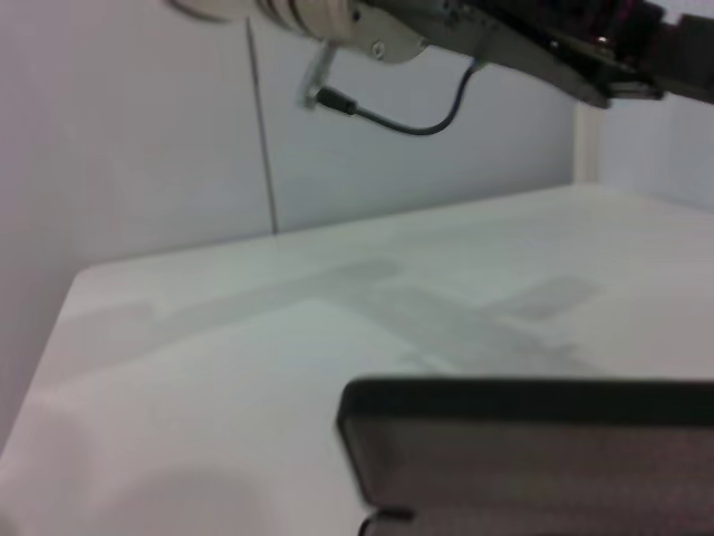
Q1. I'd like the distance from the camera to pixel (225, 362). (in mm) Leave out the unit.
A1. 451

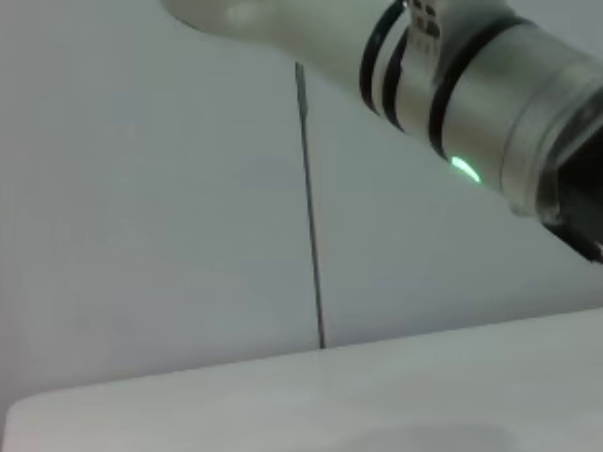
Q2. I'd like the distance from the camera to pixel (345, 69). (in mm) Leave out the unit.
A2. 490

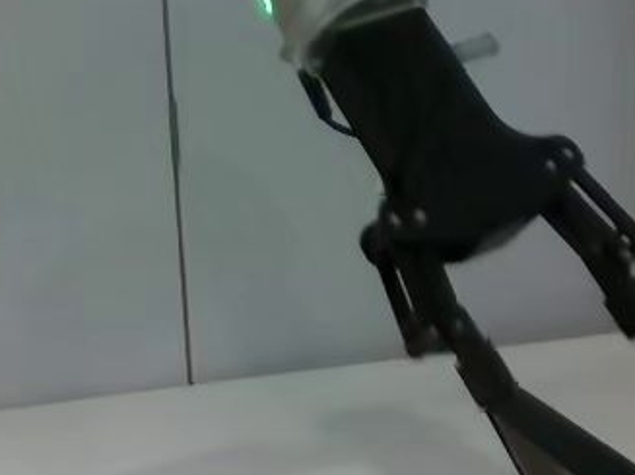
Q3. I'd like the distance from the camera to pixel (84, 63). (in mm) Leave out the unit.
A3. 769

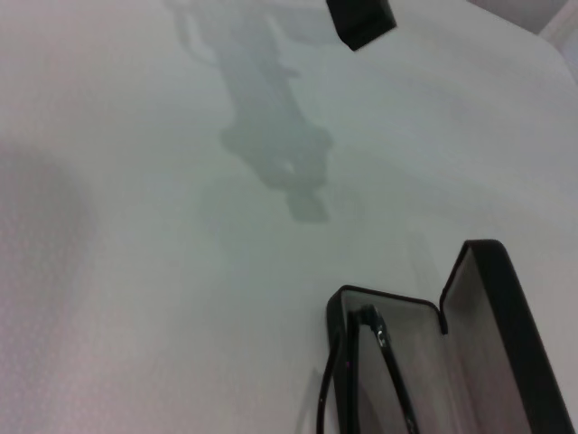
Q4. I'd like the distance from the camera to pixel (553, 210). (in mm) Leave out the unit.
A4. 456

